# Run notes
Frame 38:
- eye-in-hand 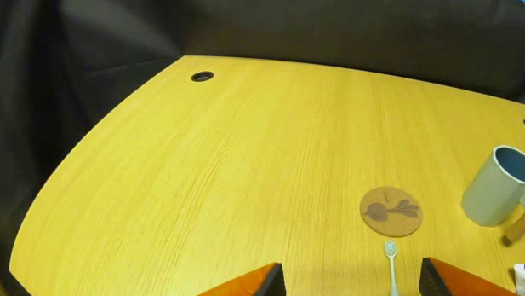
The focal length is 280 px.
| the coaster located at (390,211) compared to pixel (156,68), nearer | coaster located at (390,211) |
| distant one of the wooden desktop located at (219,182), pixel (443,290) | wooden desktop located at (219,182) |
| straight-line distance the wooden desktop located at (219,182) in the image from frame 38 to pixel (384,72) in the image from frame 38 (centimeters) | 52.2 |
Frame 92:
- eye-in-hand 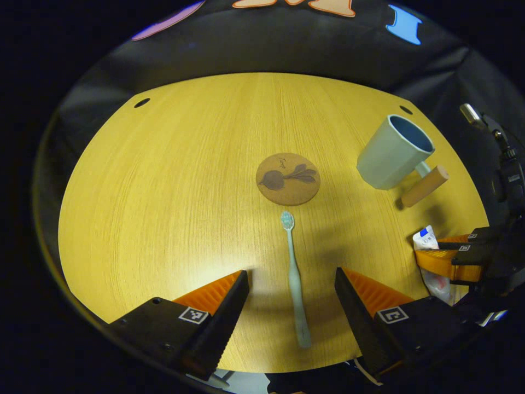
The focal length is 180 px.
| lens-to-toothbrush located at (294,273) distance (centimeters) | 15.3 |
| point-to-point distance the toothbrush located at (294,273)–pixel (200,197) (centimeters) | 14.4 |
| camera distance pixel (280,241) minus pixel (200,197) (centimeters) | -2.9 |
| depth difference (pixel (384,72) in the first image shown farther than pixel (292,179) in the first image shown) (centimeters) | 26.7 |
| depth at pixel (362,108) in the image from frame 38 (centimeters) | 49.3 |
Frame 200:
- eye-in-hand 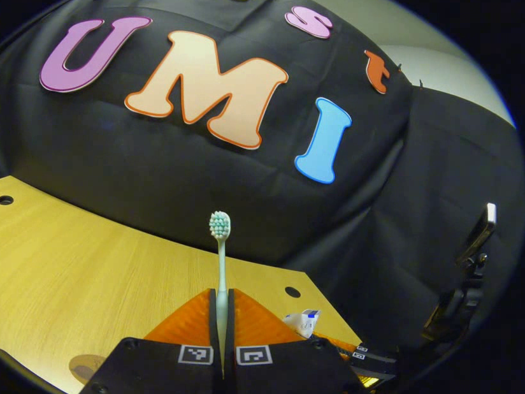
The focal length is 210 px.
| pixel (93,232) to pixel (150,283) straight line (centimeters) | 20.4 |
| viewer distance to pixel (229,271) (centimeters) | 47.5 |
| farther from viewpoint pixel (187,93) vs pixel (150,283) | pixel (187,93) |
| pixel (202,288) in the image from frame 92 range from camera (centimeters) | 11.0 |
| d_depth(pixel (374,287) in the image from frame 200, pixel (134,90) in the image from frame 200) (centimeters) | 21.9 |
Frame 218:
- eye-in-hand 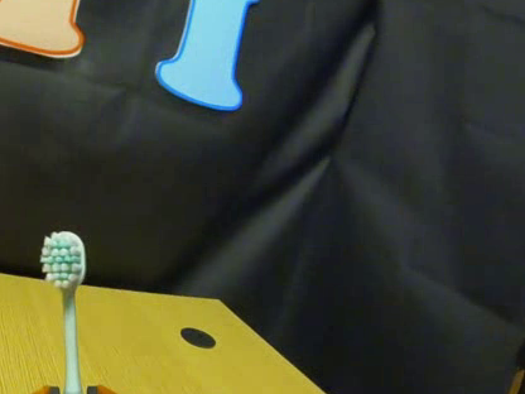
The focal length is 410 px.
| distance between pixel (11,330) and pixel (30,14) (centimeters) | 42.7 |
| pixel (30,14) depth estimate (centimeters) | 39.0 |
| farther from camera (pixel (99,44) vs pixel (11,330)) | pixel (99,44) |
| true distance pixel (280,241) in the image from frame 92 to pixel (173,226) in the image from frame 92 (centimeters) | 12.7 |
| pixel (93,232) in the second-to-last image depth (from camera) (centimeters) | 33.8 |
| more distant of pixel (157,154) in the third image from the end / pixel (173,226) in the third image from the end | pixel (157,154) in the third image from the end |
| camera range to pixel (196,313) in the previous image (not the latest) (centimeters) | 9.5 |
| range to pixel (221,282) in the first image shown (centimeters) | 24.6 |
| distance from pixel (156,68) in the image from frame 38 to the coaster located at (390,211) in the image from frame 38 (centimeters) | 74.0 |
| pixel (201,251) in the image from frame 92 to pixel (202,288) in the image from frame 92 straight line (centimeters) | 6.5 |
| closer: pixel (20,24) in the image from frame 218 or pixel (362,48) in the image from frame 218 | pixel (20,24) in the image from frame 218 |
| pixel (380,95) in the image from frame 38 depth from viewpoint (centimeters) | 53.4 |
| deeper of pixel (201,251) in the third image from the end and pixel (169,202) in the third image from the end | pixel (169,202) in the third image from the end |
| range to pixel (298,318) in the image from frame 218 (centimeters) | 77.0 |
